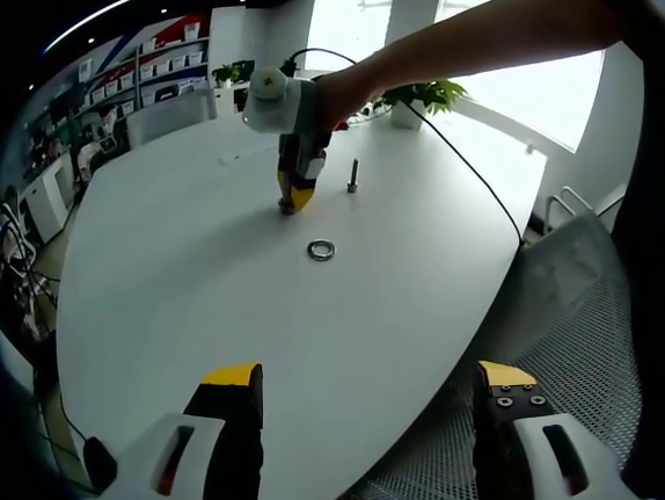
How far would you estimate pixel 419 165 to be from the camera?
1.803 ft

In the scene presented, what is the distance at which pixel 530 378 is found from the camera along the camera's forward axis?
0.069 m

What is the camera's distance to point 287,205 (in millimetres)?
354

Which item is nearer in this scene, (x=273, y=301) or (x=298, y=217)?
(x=273, y=301)

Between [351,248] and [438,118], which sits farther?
[438,118]

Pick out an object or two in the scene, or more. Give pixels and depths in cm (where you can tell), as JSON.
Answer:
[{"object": "mesh chair", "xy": [579, 325]}, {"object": "small upright bolt", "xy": [352, 182], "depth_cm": 41.1}, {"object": "single washer", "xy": [321, 250], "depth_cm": 30.3}]

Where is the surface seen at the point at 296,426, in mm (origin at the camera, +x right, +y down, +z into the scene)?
(-33, 136, 155)

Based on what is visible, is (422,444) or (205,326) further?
(205,326)

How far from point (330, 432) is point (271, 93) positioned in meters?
0.297

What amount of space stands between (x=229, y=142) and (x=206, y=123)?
39.8 cm

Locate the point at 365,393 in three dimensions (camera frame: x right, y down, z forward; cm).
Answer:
(2.5, 11.9, 17.8)

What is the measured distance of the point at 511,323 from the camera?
0.229m

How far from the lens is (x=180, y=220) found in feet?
1.114

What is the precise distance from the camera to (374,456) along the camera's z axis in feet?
0.448

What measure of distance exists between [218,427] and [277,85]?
0.825 feet

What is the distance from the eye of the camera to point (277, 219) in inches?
13.62

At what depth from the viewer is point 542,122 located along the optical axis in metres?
1.333

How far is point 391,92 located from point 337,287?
0.762 meters
